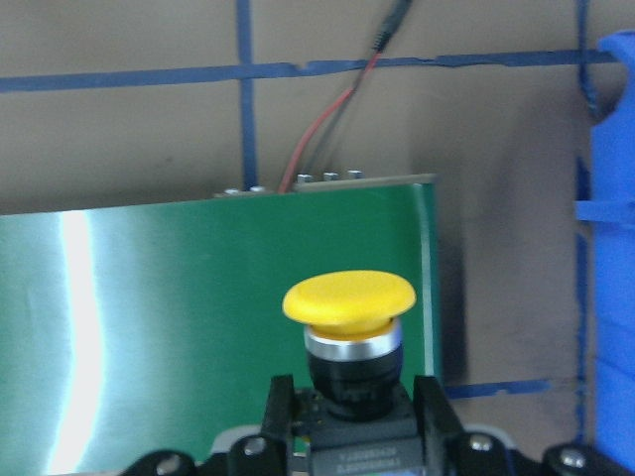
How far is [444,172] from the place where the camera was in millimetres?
331

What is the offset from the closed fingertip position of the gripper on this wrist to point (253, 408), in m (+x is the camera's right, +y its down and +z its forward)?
(-0.050, 0.041, 0.108)

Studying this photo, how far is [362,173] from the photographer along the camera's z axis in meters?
0.329

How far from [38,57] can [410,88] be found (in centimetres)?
25.7

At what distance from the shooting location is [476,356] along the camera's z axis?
0.344 m

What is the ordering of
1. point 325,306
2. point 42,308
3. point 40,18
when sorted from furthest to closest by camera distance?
1. point 40,18
2. point 42,308
3. point 325,306

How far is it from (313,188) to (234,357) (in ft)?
0.350

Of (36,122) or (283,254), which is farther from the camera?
(36,122)

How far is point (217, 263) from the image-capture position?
261 millimetres

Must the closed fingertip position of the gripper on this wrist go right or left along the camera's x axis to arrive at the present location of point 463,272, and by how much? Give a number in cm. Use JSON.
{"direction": "right", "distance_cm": 9.4}

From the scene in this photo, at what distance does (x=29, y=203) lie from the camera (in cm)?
32.1

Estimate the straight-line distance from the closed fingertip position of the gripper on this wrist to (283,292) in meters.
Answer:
0.112

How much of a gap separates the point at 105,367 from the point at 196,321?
5.8 cm

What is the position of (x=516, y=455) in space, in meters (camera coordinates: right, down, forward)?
(0.049, 0.055, 0.115)

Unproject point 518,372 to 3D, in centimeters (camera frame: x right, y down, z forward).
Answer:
(14.9, 10.1, 34.6)

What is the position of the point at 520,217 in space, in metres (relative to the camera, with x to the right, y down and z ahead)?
(0.146, -0.015, 0.336)

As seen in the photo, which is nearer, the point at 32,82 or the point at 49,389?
the point at 49,389

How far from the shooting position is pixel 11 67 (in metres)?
0.313

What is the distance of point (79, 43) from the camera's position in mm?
313

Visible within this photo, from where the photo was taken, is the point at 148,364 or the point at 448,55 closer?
the point at 148,364

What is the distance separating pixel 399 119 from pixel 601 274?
0.181 m

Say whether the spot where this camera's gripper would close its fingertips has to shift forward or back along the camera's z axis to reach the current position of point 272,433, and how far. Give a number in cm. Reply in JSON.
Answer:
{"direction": "back", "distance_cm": 4.1}

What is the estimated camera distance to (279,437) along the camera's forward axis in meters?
0.118

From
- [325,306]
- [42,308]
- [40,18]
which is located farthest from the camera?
[40,18]

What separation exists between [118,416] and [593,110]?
374mm

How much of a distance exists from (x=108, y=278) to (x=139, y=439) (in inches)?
3.76

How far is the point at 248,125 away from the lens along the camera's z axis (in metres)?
0.323
